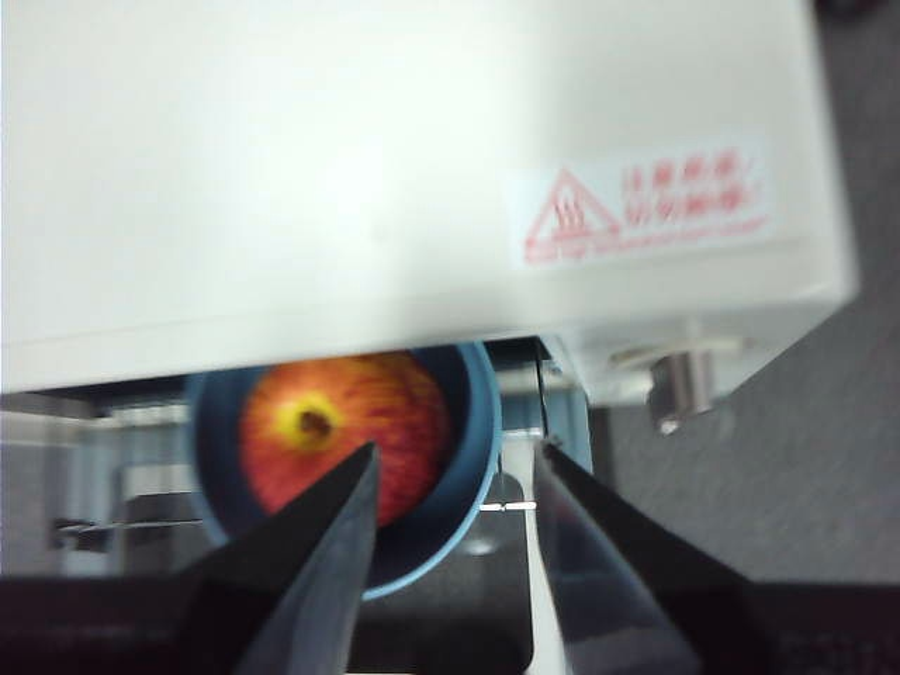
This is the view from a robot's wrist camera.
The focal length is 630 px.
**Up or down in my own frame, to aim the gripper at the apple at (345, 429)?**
down

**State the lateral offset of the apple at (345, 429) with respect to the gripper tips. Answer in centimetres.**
left: 4 centimetres

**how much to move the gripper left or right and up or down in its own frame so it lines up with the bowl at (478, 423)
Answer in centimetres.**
right: 1 centimetre; down: 4 centimetres

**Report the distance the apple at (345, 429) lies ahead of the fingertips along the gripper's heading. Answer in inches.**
3 inches

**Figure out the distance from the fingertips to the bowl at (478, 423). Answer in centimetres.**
10 centimetres

